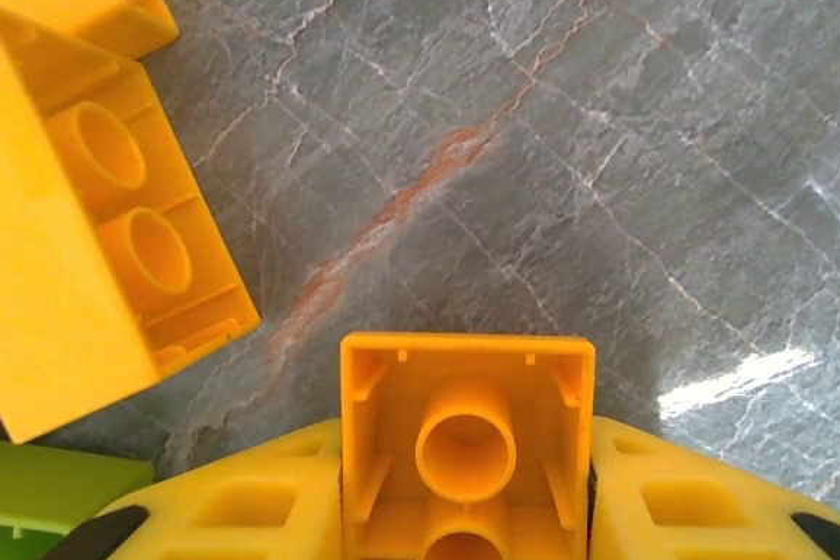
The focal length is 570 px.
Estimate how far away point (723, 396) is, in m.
0.093
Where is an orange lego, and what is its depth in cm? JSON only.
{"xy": [467, 429], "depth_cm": 8.1}
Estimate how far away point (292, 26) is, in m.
0.093
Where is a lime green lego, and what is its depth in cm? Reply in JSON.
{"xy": [53, 488], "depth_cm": 8.2}
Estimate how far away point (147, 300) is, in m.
0.072
